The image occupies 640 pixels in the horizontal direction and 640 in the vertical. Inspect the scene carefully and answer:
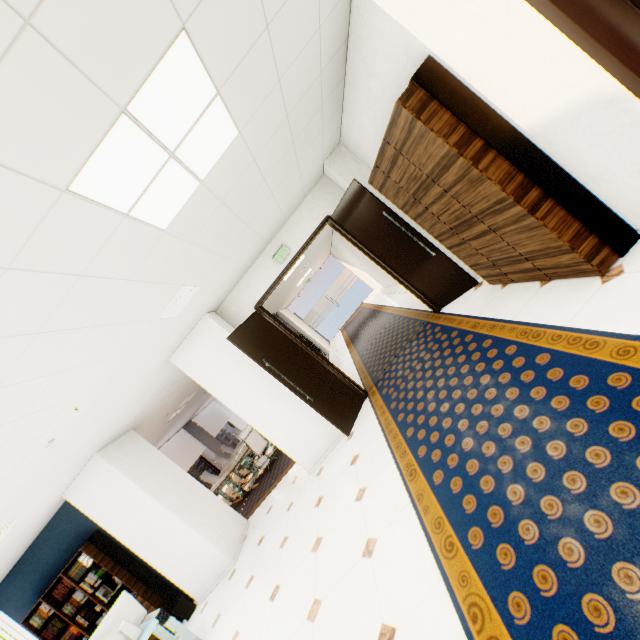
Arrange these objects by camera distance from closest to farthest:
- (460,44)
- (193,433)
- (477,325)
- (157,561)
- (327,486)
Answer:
(460,44) < (477,325) < (327,486) < (157,561) < (193,433)

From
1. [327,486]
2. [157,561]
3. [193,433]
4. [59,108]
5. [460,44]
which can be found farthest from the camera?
[193,433]

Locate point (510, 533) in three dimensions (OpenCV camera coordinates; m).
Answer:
(1.07, 1.19, 1.79)

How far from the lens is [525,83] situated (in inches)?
85.8

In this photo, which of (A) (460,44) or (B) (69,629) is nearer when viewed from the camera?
(A) (460,44)

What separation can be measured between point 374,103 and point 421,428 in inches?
140

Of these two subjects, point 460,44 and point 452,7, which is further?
point 460,44

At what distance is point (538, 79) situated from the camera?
2100 mm

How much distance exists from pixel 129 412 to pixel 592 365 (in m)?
6.13

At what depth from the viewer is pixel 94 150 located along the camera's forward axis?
1603mm

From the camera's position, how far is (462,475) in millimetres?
2398

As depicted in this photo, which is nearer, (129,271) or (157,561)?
(129,271)

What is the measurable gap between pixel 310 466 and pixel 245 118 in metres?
4.90

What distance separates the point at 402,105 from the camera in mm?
2551

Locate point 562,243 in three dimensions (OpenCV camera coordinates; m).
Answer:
(1.98, -0.62, 2.61)

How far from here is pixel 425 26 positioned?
233 cm

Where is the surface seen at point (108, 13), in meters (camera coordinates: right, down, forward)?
(-0.83, -1.20, 1.25)

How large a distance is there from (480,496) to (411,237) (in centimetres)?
369

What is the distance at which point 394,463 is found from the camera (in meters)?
3.34

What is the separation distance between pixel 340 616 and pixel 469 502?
1.39 metres

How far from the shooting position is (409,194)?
12.4 feet

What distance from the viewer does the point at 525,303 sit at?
3338 mm

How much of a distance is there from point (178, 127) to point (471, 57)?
2.10 metres
